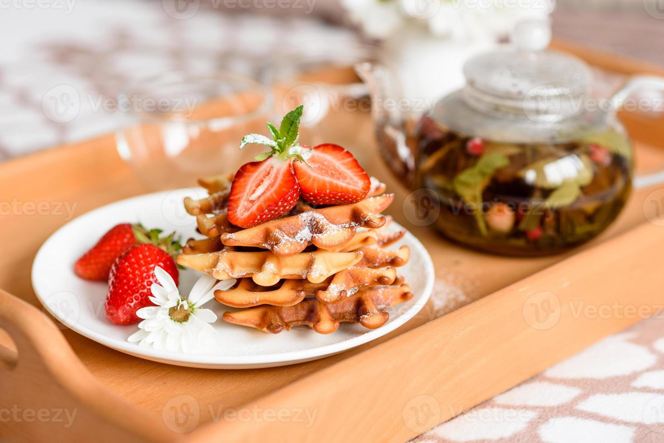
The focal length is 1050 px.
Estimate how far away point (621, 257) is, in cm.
57.8
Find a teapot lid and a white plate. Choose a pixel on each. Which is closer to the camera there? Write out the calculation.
Teapot lid: at (524, 92), depth ~ 57.8 cm
White plate: at (234, 337), depth ~ 50.8 cm
Comparison: 50.8 < 57.8
Closer: white plate
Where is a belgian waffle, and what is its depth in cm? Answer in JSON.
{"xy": [326, 312], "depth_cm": 50.7}
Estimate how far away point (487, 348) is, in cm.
52.5
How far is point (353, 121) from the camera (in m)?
0.769
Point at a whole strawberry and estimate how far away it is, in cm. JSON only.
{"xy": [138, 278], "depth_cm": 51.7}
